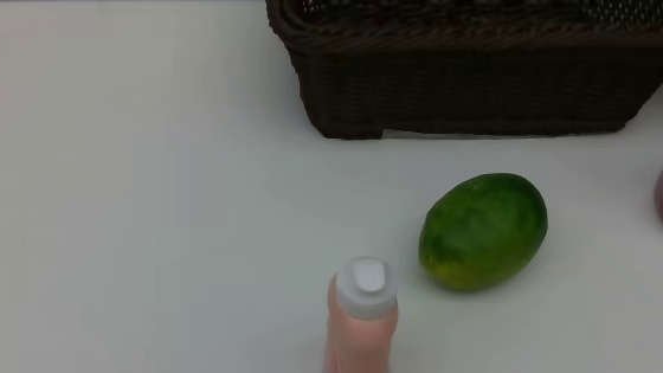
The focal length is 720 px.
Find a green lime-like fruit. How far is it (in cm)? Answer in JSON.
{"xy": [483, 231], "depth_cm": 40.8}
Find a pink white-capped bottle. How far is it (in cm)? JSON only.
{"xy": [361, 343], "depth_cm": 32.9}
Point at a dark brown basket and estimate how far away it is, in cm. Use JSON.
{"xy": [461, 71], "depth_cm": 47.8}
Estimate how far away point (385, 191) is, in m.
0.512
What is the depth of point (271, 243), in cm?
48.1
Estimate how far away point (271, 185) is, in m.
0.514
